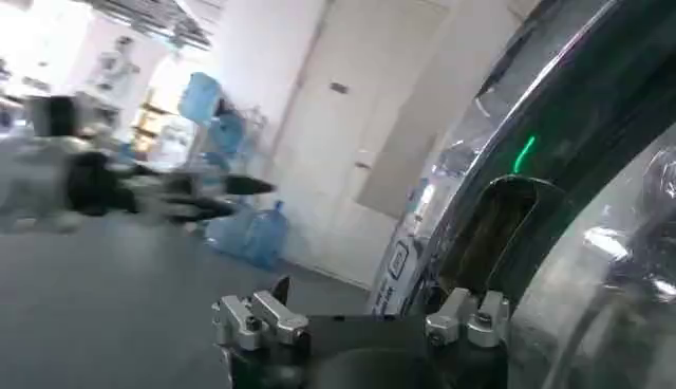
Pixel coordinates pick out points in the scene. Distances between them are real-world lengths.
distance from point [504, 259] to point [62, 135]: 15.6 inches
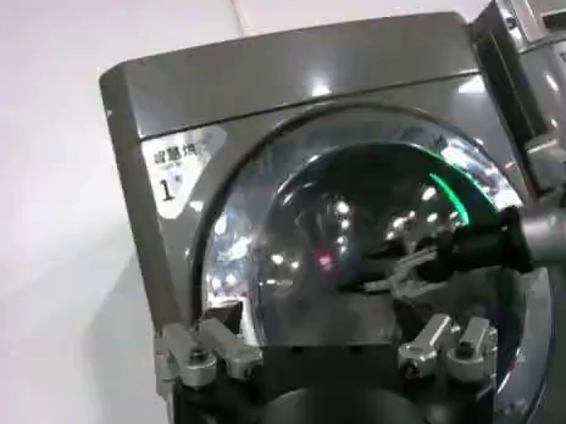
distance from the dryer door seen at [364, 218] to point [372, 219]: 0.6 inches
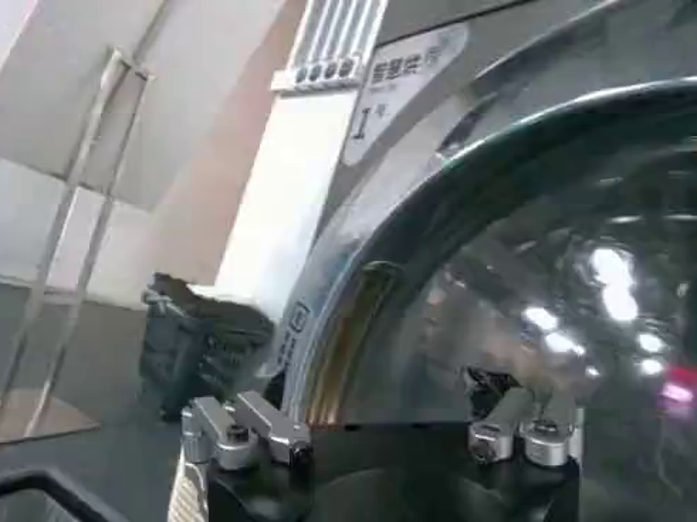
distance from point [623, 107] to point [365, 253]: 6.8 inches
